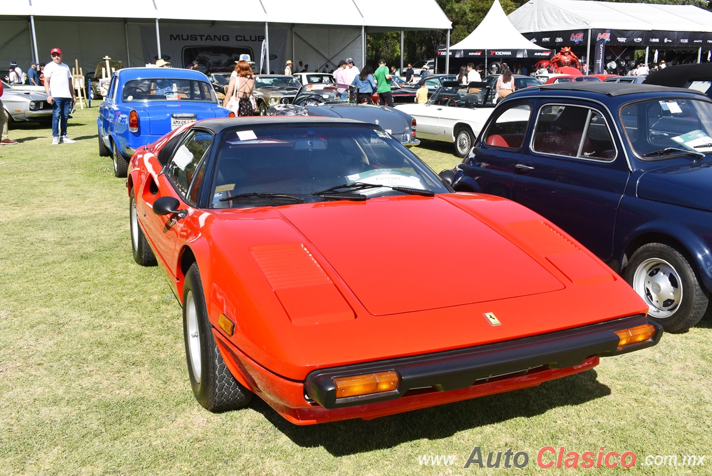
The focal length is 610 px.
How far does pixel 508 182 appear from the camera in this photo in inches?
203

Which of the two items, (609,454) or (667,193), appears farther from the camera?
(667,193)

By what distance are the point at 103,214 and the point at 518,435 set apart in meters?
5.75

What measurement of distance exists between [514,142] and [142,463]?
13.2ft

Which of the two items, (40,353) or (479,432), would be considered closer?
(479,432)

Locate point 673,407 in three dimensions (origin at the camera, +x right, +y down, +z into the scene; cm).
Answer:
(162, 86, 309)

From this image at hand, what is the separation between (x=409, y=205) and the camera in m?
3.39

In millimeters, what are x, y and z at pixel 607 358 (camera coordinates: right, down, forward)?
(1509, 721, 3629)

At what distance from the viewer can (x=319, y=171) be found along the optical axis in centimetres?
359

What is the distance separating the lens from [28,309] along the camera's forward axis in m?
4.26

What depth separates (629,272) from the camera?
4.22 meters

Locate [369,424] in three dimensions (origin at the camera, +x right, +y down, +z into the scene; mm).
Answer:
(63, 884, 2875)

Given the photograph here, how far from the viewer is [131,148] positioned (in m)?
8.38

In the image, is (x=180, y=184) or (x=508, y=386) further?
(x=180, y=184)

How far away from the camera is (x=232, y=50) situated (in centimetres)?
3325

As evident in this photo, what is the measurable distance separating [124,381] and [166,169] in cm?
160

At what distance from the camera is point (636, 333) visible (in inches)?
104

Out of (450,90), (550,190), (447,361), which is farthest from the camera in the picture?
(450,90)

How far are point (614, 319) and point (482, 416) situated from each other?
2.60ft

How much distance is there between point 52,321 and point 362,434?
2448 mm

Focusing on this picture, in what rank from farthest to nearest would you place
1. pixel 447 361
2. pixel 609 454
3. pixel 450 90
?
pixel 450 90 → pixel 609 454 → pixel 447 361

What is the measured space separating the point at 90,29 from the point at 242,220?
31.6 meters

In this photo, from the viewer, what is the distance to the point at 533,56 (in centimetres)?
2809
